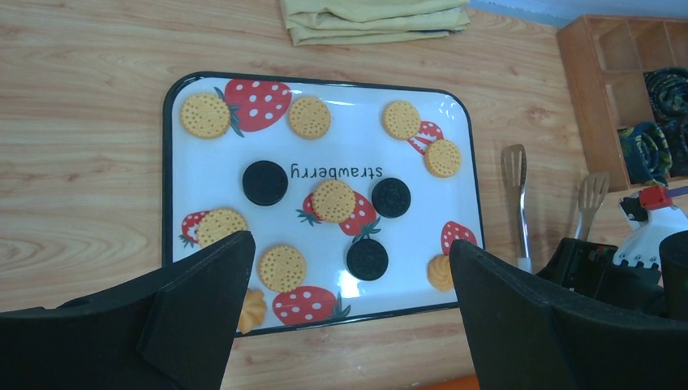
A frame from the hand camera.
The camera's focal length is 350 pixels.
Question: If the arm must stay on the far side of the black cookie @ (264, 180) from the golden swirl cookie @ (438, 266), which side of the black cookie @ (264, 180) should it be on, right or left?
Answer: left

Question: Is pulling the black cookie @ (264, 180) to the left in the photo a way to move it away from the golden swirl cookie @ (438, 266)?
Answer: yes

